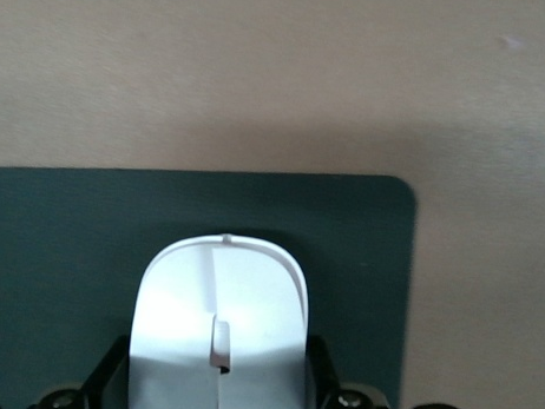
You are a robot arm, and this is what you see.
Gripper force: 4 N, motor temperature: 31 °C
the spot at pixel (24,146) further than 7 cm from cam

Yes.

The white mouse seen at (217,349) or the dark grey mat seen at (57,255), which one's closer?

The white mouse.

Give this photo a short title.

White mouse on a dark mat

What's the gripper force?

4 N

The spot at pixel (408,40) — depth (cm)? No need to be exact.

16 cm.

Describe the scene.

A white computer mouse sits on a dark mat with a rounded corner, which lies on a plain tan surface. Black gripper parts show at the bottom of the view, on either side of the mouse.

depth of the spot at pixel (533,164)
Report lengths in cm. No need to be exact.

17 cm.

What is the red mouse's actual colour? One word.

White

